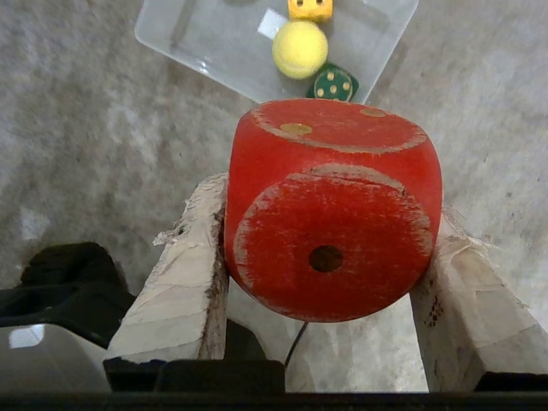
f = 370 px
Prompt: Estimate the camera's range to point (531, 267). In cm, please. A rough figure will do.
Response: 52 centimeters

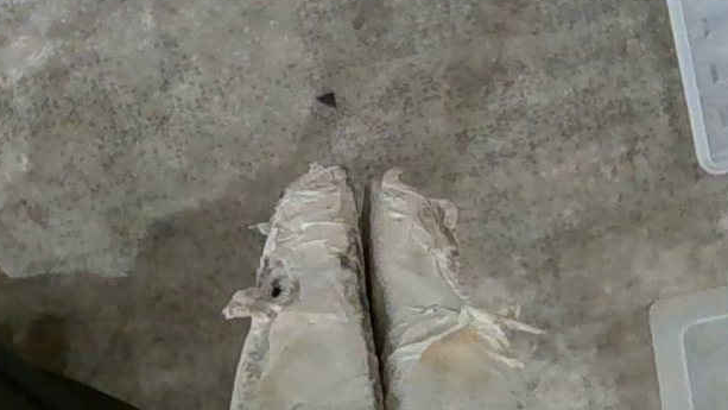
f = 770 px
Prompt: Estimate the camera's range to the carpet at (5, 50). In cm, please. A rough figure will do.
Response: 54 centimeters

